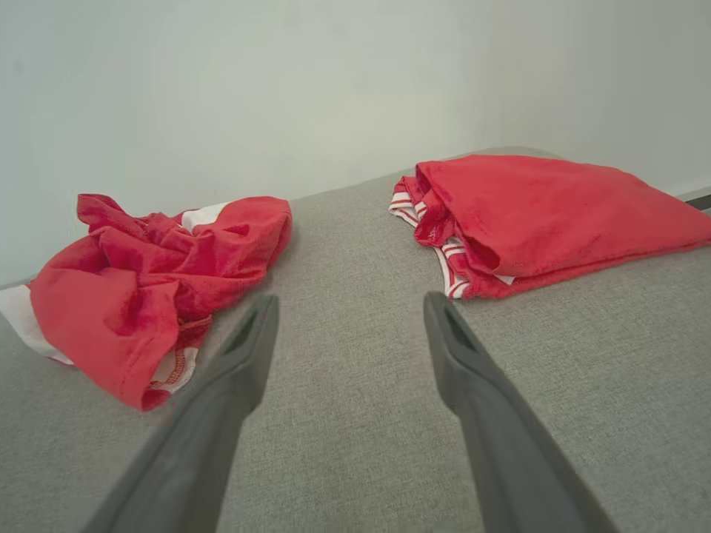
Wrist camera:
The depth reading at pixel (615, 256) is 243mm.
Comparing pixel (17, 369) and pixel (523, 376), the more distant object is pixel (17, 369).
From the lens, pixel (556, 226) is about 254mm away.
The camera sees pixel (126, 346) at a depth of 204mm.
